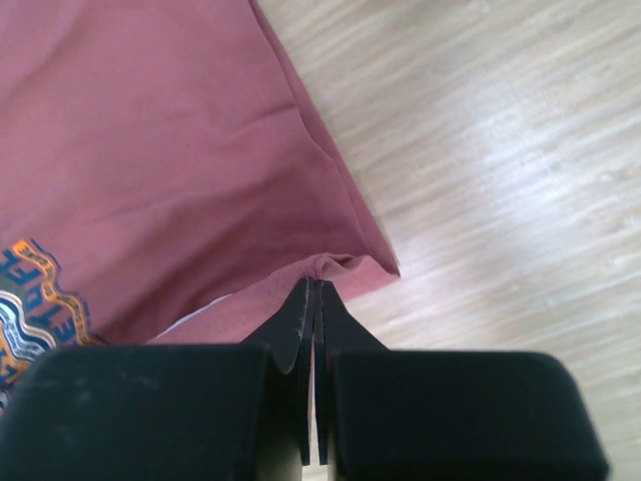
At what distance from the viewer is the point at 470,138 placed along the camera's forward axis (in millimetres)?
238

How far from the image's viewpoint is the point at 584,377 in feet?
0.900

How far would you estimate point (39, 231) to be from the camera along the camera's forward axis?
302 millimetres

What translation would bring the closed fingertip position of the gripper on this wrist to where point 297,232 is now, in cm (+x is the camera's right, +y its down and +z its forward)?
(-1.4, -2.3, 12.4)

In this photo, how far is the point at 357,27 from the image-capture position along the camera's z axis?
0.748ft

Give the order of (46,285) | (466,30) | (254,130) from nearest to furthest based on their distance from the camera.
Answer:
(466,30) < (254,130) < (46,285)

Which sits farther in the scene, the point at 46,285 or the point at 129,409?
the point at 46,285

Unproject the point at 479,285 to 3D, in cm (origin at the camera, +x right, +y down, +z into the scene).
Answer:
(10.7, 3.1, 26.5)

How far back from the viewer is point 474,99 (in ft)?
0.757

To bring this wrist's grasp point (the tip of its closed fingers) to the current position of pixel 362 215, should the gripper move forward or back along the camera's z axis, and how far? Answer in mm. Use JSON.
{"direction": "forward", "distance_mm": 111}

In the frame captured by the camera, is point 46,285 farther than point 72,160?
Yes

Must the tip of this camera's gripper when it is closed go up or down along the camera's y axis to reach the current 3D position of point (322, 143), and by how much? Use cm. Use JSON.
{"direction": "up", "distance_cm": 8.0}

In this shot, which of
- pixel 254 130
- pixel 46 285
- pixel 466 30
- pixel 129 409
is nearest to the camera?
pixel 129 409

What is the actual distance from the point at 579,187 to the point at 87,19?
1.070ft

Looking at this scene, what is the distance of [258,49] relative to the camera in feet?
0.784

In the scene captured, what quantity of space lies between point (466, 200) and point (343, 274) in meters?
0.092

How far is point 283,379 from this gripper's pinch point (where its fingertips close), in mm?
103

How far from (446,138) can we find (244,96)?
0.129 m

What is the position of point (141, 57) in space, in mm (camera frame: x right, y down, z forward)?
(-116, -118, 251)

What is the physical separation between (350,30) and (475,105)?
8.6 centimetres

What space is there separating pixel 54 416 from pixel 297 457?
0.197ft

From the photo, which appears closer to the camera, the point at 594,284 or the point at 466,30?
the point at 466,30

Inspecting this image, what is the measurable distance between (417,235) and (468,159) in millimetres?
58

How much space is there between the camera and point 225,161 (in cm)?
26.3

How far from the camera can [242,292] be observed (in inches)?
10.65

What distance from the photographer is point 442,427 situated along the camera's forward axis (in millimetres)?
31

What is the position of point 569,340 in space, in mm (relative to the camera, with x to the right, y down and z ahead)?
(171, 69, 268)
